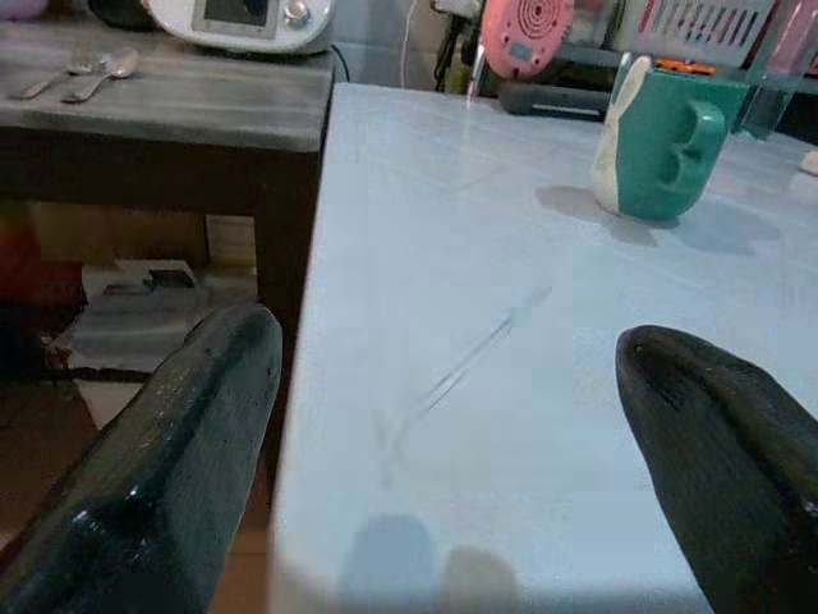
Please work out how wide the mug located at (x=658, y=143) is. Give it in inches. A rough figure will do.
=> Close to 3 in.
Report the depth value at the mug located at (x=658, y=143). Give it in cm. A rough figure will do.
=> Looks like 33 cm.
